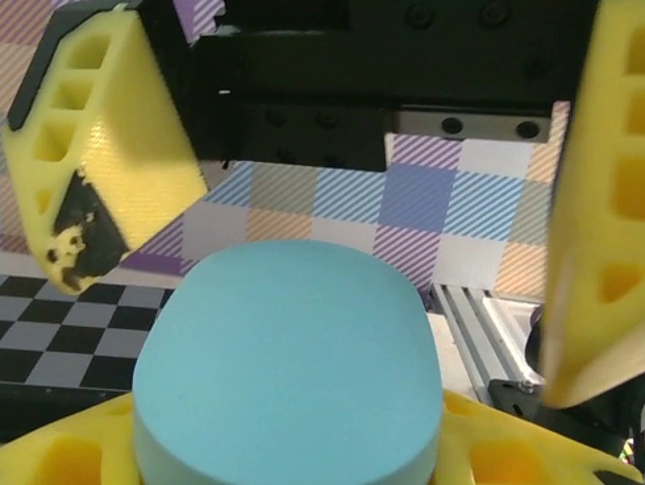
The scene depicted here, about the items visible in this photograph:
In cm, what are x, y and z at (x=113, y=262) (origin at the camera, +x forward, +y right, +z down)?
(11.7, -4.8, 0.5)

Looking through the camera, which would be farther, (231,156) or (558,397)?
(231,156)

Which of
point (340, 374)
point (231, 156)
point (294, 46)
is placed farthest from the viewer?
point (231, 156)

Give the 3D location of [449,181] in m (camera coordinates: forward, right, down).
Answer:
(0.684, 0.164, -0.080)

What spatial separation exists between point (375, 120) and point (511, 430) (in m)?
0.09

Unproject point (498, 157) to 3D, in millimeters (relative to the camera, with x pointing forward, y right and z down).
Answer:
(673, 223, -109)

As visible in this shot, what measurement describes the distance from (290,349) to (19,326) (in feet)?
1.50

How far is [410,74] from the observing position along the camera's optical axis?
0.431 ft

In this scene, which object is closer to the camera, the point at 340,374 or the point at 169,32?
the point at 340,374

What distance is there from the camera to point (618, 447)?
0.40m

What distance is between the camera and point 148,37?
0.392 feet

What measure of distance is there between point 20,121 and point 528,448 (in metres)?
0.12

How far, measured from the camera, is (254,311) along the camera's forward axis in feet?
0.23

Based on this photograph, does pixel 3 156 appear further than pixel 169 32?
Yes

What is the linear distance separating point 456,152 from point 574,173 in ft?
2.02

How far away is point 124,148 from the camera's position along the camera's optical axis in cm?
11.5

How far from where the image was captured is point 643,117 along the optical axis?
7.8 centimetres

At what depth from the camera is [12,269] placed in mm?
595

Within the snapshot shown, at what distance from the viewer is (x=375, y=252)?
72.0 centimetres

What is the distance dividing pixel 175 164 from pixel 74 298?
425 mm

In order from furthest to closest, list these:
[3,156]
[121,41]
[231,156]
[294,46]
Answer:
[3,156] → [231,156] → [294,46] → [121,41]

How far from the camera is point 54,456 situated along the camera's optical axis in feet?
0.21

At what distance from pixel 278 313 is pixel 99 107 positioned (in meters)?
0.07
